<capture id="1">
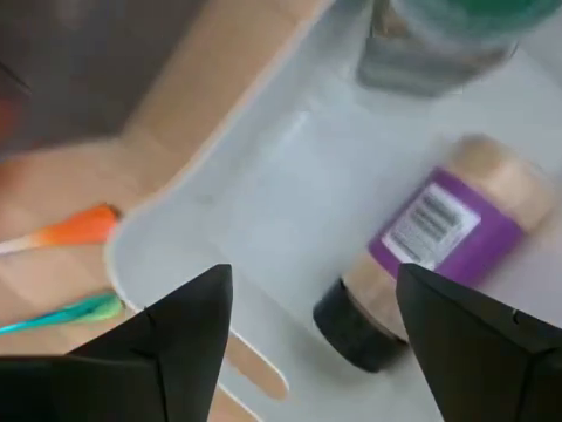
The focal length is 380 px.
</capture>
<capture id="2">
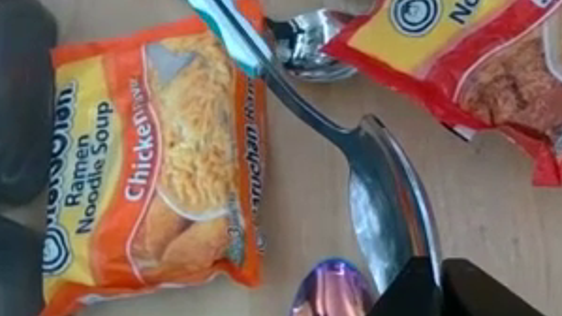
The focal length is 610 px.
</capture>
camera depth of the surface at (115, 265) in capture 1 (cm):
14.0
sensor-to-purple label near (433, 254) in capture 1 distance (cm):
15.4
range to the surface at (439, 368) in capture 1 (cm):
8.4
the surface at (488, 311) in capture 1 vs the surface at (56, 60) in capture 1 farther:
surface at (56, 60) in capture 1
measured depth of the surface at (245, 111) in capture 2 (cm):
29.8
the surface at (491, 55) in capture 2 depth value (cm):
24.2
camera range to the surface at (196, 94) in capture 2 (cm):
29.6
